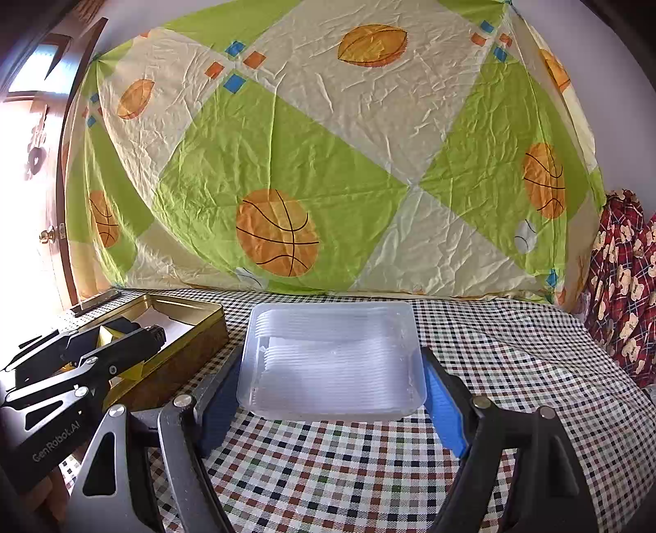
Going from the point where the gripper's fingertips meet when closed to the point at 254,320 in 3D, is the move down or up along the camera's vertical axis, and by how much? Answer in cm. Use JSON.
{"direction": "up", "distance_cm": 1.8}

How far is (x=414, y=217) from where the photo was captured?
40.4 centimetres

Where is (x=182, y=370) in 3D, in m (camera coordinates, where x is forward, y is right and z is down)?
(0.235, -0.167, 0.099)

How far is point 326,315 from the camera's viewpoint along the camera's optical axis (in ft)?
0.386

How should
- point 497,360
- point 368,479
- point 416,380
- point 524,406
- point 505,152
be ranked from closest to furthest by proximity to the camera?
point 416,380 → point 368,479 → point 524,406 → point 497,360 → point 505,152

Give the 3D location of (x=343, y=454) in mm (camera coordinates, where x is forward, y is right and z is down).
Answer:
(167, 10, 137)

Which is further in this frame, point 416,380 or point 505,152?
point 505,152

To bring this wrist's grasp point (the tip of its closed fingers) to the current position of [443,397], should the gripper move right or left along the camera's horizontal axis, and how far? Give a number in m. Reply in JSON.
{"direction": "right", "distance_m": 0.040}

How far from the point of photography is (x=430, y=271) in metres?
0.430

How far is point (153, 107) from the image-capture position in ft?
1.170

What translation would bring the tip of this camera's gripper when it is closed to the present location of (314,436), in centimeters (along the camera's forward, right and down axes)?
(5.6, -1.5, 9.5)

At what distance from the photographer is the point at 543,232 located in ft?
1.212

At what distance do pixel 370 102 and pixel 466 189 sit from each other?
0.227 meters

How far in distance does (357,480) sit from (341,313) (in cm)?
13.3

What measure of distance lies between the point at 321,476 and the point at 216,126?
538 millimetres

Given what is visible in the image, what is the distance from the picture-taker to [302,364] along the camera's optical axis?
105mm

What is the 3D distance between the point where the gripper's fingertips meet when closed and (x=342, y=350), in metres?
0.022

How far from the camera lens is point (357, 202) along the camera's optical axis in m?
0.405

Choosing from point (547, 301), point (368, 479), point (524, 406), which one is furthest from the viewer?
point (547, 301)

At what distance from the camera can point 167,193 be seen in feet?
1.382

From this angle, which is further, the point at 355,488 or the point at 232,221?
the point at 232,221

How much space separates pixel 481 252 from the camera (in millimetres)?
406

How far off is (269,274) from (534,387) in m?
0.458

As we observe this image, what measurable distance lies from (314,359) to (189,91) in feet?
1.882

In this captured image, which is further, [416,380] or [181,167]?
[181,167]

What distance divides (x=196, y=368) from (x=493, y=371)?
36.0cm

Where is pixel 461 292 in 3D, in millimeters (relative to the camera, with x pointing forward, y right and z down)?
(434, 247, 20)
